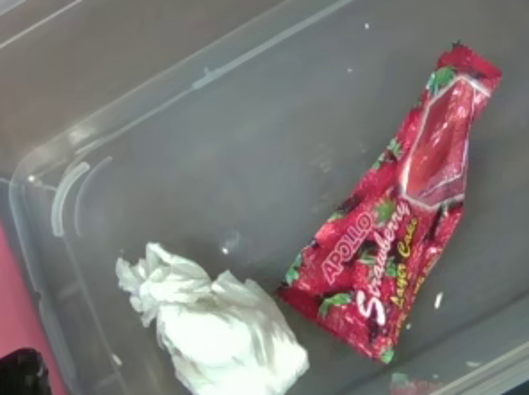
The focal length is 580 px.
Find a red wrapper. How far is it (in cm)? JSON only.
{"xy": [360, 267], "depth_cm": 24.3}
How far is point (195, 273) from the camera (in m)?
0.24
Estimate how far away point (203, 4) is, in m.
0.25
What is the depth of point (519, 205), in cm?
25.3
